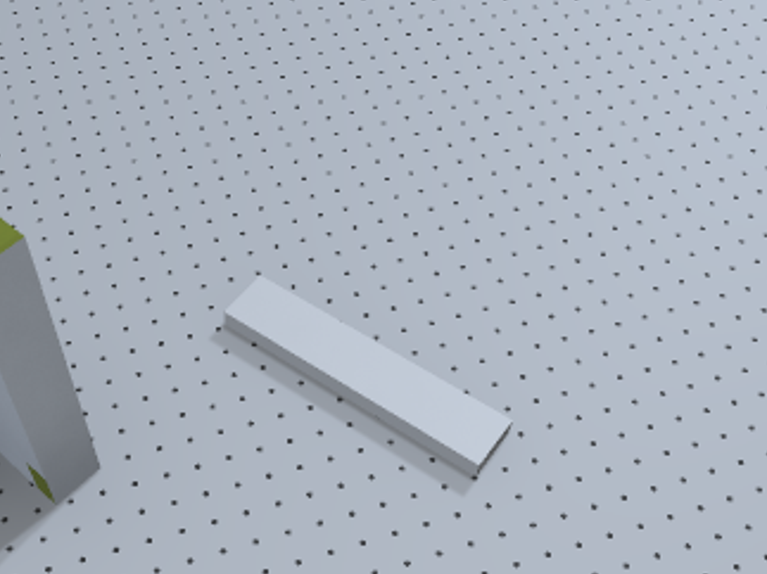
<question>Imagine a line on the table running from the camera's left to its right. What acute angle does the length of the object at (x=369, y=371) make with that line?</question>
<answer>34°</answer>
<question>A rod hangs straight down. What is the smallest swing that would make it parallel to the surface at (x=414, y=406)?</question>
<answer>89°</answer>
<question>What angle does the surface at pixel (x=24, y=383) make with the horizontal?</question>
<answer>90°</answer>
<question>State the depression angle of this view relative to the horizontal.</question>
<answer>50°</answer>
